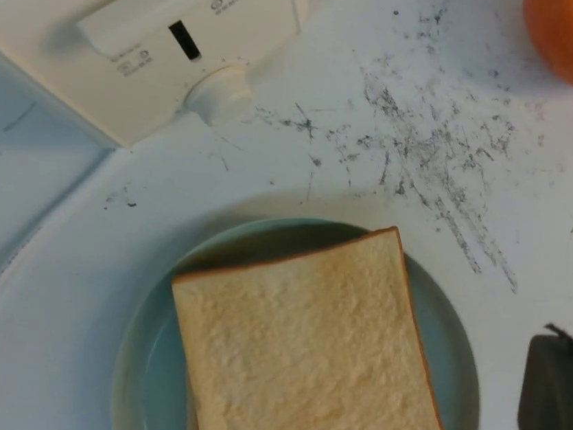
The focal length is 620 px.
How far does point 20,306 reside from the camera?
31.9cm

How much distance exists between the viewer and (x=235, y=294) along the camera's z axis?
0.283 m

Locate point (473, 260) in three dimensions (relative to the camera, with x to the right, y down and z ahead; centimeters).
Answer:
(10.3, 2.5, 33.4)

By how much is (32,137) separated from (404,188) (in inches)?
7.70

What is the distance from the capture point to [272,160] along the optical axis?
1.094 feet

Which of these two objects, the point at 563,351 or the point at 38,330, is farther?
the point at 38,330

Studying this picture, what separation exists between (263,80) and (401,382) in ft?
0.572

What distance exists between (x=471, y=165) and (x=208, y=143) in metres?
0.144

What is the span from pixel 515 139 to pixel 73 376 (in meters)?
0.262

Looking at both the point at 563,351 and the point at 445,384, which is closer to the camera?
the point at 563,351

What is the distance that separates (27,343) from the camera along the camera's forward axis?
12.44 inches

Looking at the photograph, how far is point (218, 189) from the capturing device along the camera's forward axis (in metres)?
0.331

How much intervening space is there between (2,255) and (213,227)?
10.4cm

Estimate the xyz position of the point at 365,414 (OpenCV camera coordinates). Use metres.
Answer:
(0.035, 0.089, 0.273)

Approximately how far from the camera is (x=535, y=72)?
33.8 centimetres

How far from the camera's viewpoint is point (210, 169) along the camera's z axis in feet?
1.092

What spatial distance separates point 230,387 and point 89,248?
10.2cm

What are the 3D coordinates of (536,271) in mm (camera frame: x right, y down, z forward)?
(137, 31, 330)

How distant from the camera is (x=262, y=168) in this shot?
0.333 metres

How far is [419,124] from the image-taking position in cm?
33.8

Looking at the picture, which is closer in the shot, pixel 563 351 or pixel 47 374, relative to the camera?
pixel 563 351
